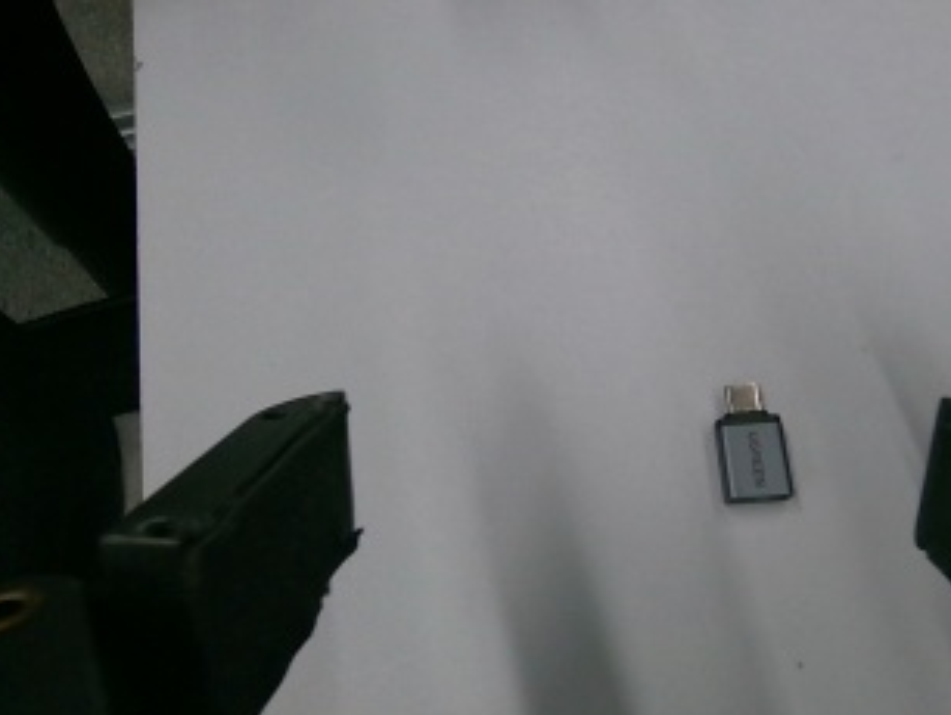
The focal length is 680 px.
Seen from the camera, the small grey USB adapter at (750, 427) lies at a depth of 15 cm.
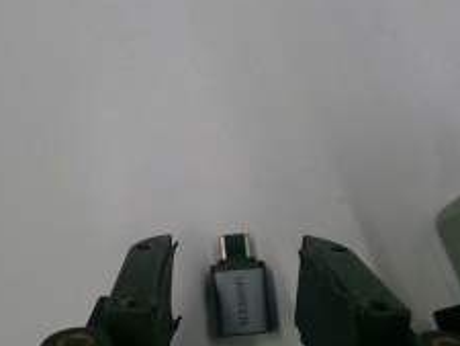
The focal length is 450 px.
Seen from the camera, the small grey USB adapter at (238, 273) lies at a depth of 11 cm.
